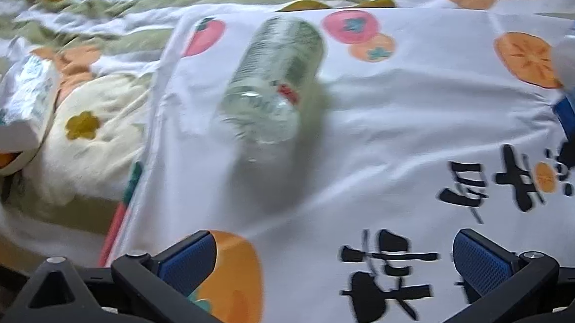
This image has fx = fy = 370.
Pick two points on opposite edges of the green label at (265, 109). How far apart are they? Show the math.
Real span ≈ 12.2 cm
Opposite edges: (244, 160), (303, 20)
Span in the image = √((303 − 244)² + (160 − 20)²) = 152 px
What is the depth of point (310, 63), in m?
0.28
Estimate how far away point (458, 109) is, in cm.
30.5
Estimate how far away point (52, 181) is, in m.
0.50
